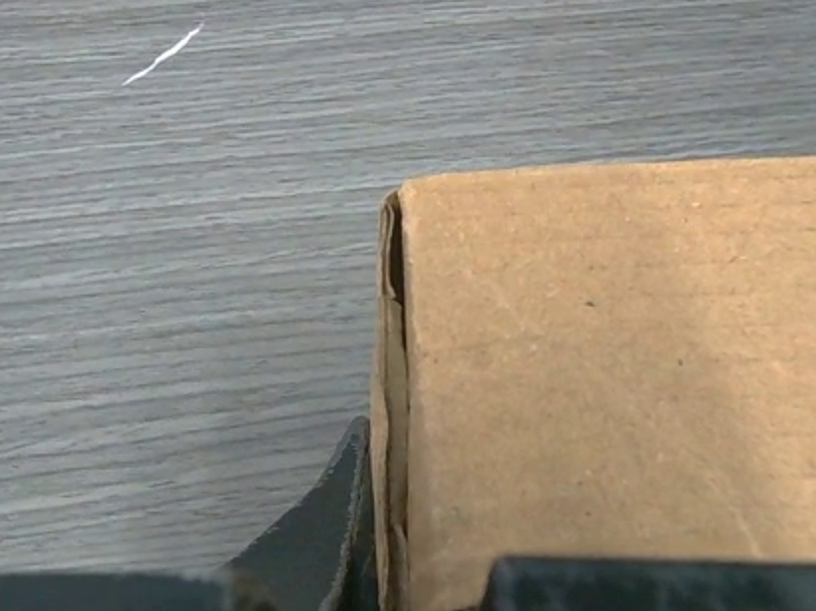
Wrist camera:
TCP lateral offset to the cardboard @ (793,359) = 3.6 centimetres right
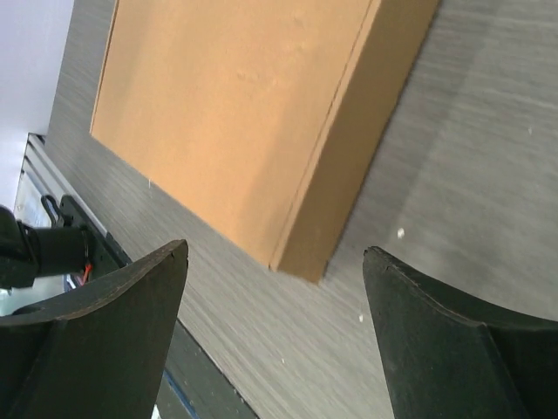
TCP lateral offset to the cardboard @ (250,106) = 1.5 centimetres left
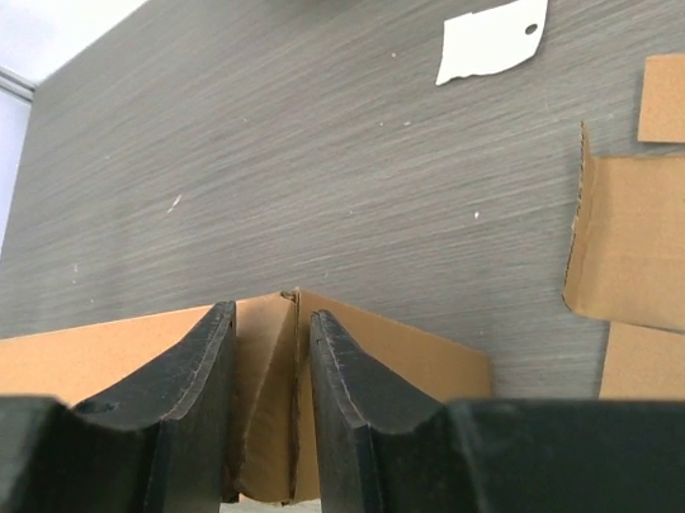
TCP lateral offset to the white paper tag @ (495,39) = 14.1 centimetres right
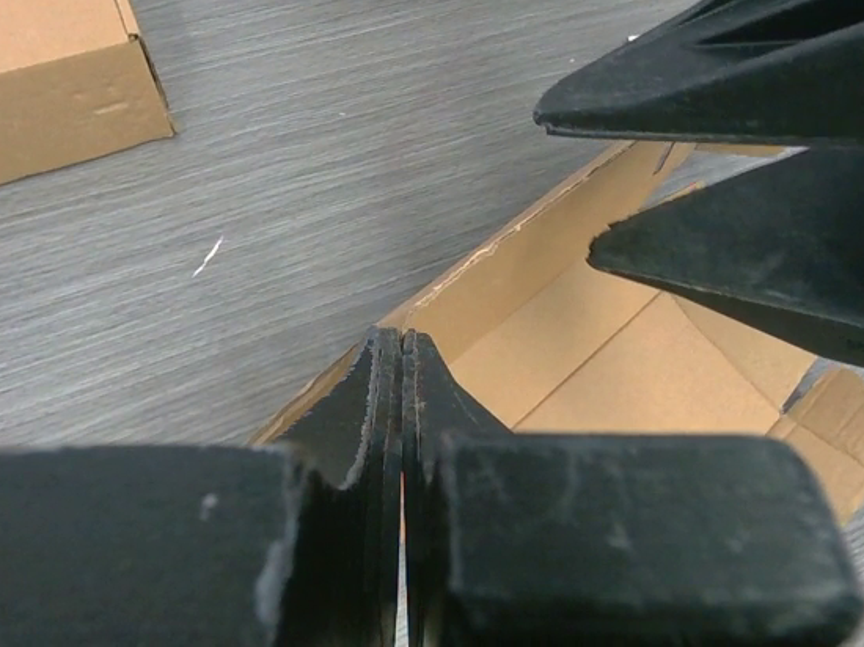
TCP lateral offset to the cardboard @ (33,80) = 16.7 centimetres left
